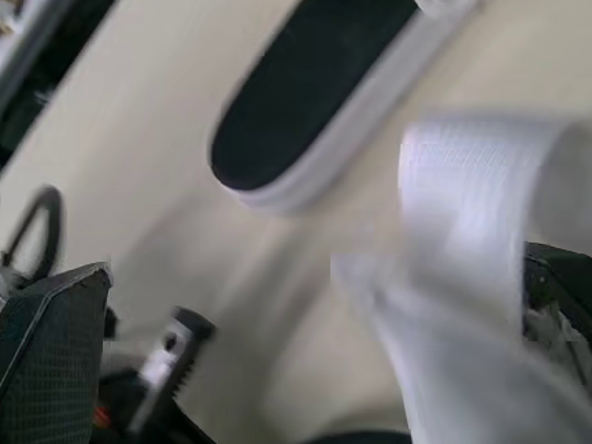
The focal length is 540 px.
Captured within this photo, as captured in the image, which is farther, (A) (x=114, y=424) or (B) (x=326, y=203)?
(B) (x=326, y=203)

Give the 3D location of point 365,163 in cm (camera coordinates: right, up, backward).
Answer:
(2.9, 2.4, -23.1)

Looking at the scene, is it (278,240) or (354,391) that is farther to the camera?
(278,240)

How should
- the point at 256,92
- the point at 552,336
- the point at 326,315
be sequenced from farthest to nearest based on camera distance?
the point at 256,92 → the point at 326,315 → the point at 552,336

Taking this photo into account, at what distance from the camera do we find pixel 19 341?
0.217 feet

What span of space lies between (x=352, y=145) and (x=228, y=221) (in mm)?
84

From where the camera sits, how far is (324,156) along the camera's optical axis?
0.225m

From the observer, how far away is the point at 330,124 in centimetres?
22.4

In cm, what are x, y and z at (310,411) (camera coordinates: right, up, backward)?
(0.5, -6.9, -19.4)

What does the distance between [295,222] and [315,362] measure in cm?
6.7

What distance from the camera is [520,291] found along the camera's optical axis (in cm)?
8.7

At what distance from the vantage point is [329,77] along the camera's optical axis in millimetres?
236

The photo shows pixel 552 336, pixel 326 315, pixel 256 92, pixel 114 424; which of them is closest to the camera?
pixel 552 336

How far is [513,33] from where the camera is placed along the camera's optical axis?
0.703ft

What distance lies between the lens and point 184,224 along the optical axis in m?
0.306

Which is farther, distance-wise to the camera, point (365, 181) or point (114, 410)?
point (365, 181)

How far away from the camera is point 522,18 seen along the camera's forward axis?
214 millimetres

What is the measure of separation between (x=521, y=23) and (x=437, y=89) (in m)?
0.038

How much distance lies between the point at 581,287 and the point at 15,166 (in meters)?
0.652

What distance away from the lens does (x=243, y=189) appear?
0.797ft

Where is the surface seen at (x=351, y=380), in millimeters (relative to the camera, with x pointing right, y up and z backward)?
(19, -56, -189)

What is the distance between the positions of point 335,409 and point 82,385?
0.123m

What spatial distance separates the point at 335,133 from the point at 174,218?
0.437 feet
